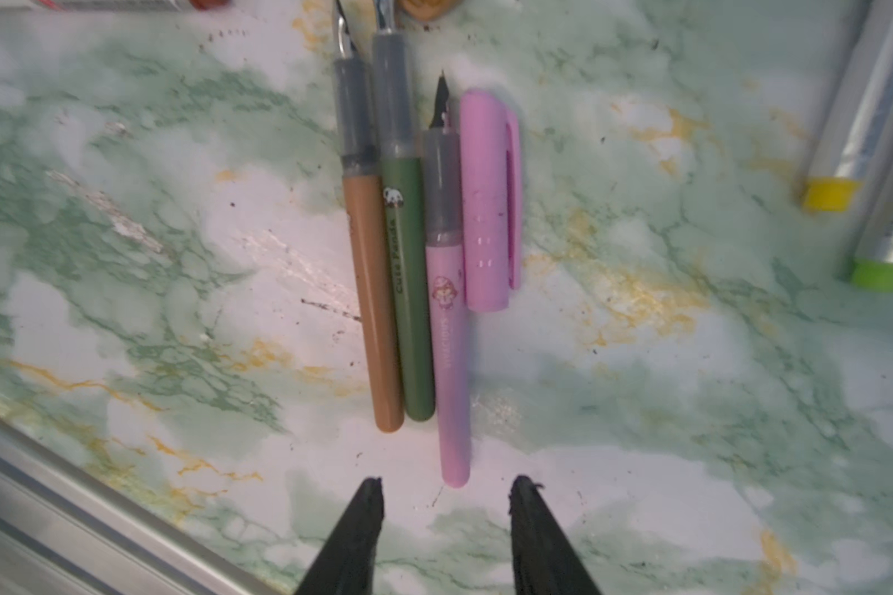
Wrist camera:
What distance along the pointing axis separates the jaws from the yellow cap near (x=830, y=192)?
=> 3.5 cm
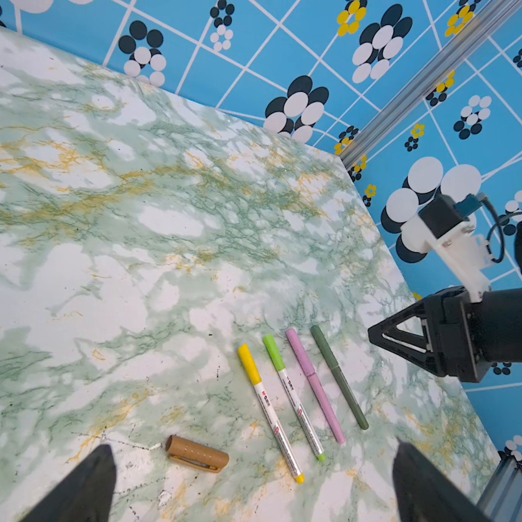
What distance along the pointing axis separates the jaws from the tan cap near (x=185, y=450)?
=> 12.1 cm
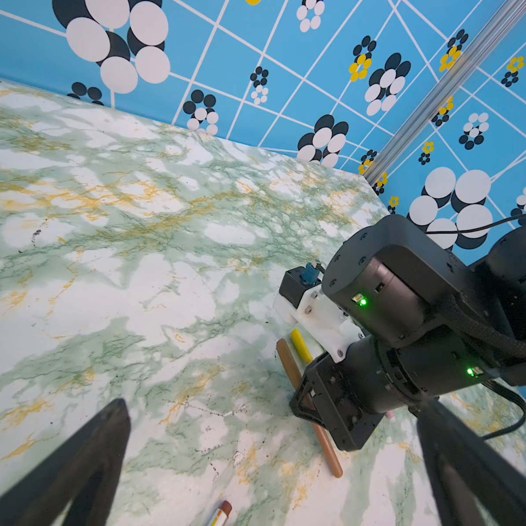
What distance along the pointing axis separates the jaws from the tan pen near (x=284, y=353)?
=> 18.4 cm
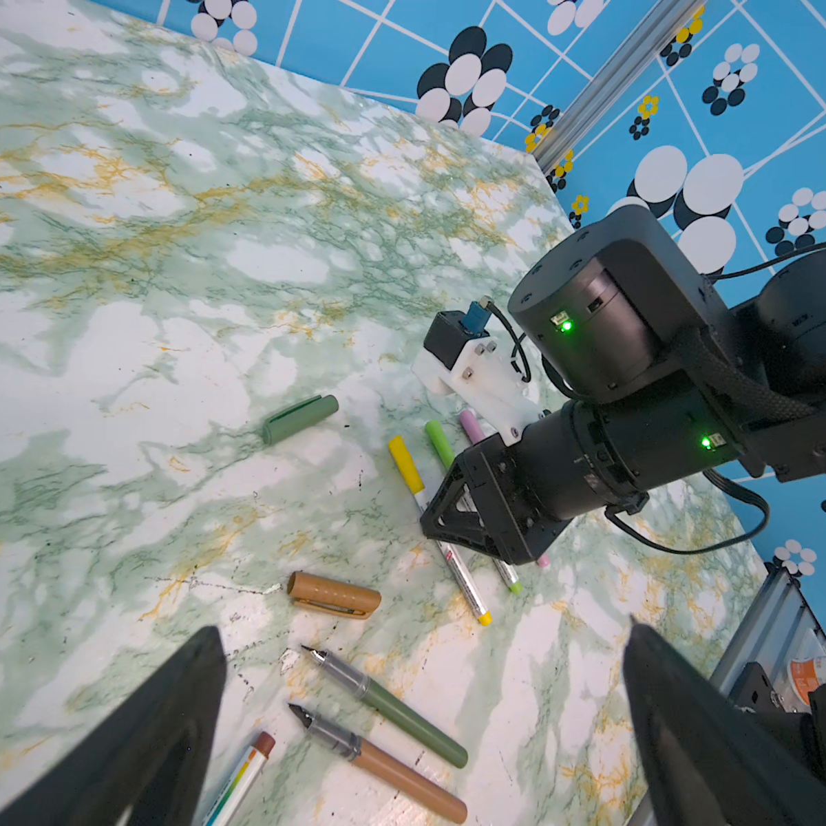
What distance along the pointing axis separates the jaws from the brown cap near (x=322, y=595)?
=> 12.8 cm
